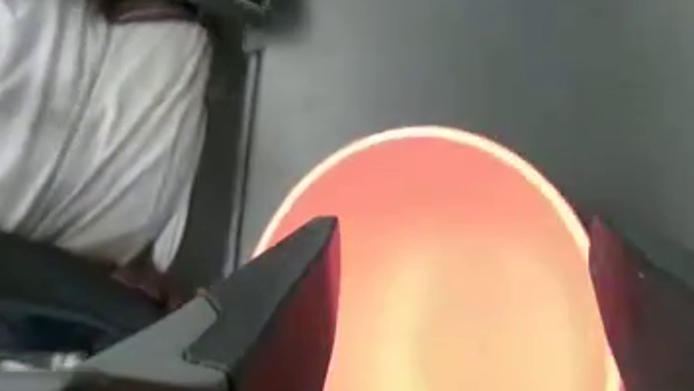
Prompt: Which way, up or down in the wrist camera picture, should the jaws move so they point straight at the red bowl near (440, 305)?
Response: down

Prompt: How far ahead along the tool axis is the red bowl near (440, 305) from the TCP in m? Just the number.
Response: 0.12

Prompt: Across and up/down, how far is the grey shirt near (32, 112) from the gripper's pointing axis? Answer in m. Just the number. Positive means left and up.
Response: (0.25, -0.08)

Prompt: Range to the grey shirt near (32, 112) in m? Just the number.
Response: 0.41

